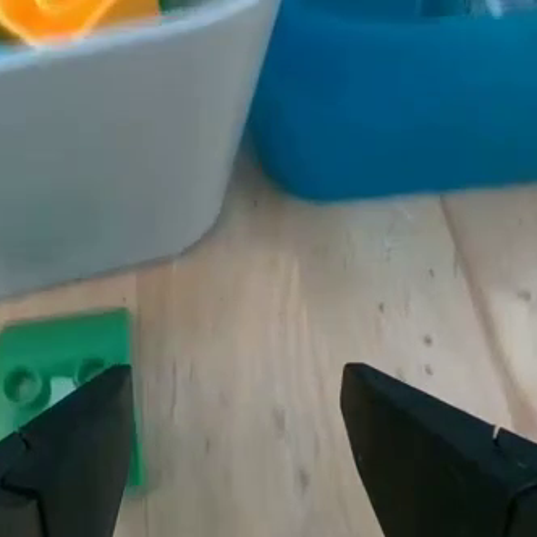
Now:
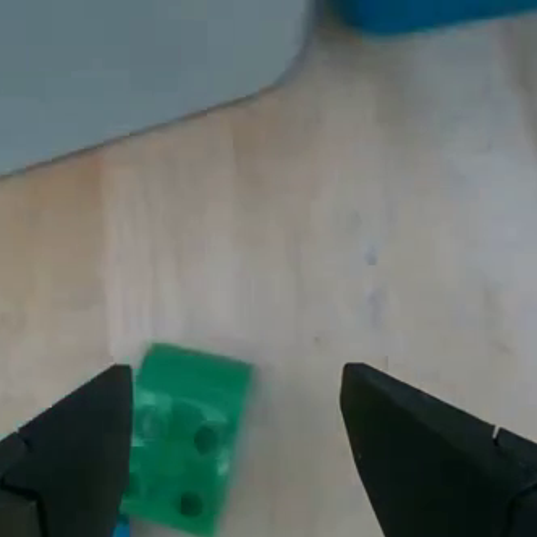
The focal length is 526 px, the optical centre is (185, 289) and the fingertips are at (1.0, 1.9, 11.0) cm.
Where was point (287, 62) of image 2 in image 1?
[205, 228]
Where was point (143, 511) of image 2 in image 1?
out of view
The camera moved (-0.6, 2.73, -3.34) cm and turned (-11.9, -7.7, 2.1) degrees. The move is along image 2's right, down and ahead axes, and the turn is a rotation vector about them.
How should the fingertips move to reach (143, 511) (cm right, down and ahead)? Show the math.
Match in image 1: out of view, so can't triangulate
Estimated depth ≈ 14.1 cm
Right of the camera = (x − centre x) × depth ÷ focal length = (143 − 185) × 14.1 ÷ 526 = -1.1 cm
Down from the camera = (y − centre y) × depth ÷ focal length = (511 − 289) × 14.1 ÷ 526 = 6.0 cm
From the fingertips = (right, down, depth) − fingertips = (-1.1, 6.0, 14.1) − (1.0, 1.9, 11.0) = (-2.1, 4.1, 3.1) cm
Between the fingers? no
